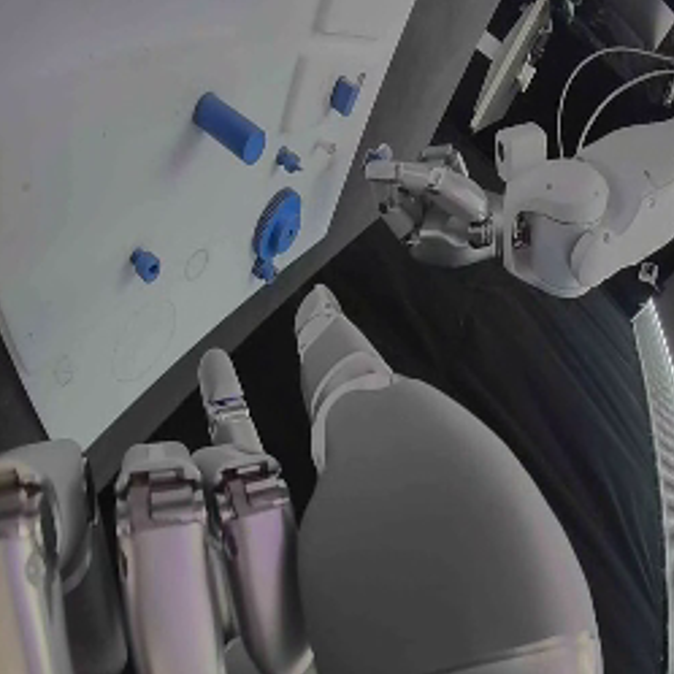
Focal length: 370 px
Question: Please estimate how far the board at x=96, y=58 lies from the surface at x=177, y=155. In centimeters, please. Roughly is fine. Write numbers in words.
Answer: seven centimetres

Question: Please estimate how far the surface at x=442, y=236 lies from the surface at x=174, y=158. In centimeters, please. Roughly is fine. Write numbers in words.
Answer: thirty-one centimetres

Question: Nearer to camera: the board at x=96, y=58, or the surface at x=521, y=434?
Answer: the board at x=96, y=58

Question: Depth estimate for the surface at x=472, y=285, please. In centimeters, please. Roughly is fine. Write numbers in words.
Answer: one hundred forty-three centimetres

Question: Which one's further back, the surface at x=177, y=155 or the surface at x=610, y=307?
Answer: the surface at x=610, y=307

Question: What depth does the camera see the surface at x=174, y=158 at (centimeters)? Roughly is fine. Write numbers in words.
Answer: eighteen centimetres

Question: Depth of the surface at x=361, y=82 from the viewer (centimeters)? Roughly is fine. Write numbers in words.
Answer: thirty-two centimetres

